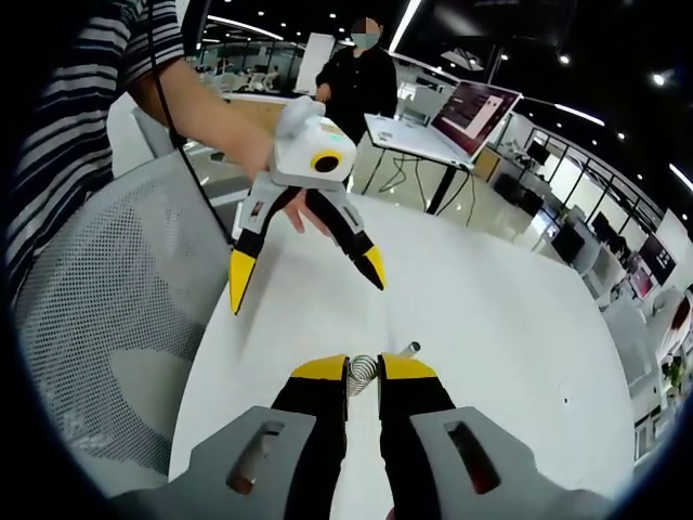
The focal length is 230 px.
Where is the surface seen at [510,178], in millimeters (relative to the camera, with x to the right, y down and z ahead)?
(3231, -1625, 3812)

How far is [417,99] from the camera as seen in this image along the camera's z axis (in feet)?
13.425

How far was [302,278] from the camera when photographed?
12.03 inches

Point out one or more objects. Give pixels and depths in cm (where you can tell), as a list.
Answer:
- laptop (475, 114): 47.8 cm
- mesh chair (103, 309)

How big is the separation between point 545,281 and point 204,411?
79.6cm

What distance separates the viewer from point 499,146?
420.9 cm

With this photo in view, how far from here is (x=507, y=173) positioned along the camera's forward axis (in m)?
3.887

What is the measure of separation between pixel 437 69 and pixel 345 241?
5.712 m

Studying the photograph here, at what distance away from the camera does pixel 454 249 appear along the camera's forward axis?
46.6 cm

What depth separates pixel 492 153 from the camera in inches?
151.91

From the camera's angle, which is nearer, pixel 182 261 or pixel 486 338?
pixel 182 261

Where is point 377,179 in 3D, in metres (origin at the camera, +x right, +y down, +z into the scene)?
(0.235, -0.845, 2.427)

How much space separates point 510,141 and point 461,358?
586.9 centimetres

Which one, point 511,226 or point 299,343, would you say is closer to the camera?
point 299,343

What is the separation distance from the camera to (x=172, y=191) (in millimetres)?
181

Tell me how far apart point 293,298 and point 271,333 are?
57 mm

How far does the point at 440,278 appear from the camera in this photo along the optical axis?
38.3 centimetres

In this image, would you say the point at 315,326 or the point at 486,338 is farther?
the point at 486,338
